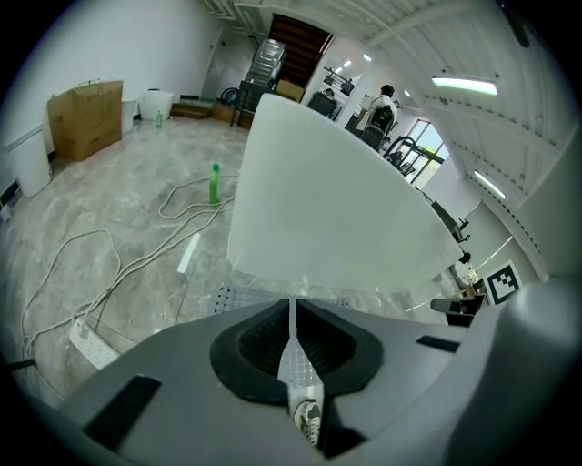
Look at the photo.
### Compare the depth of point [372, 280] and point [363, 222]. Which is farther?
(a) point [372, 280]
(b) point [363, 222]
a

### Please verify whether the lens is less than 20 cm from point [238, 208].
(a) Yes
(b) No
b

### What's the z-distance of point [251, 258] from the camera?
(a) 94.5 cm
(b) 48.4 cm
b

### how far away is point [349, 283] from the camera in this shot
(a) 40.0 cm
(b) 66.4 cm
b

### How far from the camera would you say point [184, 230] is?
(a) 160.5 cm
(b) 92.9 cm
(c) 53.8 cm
c

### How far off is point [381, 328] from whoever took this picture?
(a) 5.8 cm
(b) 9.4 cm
a

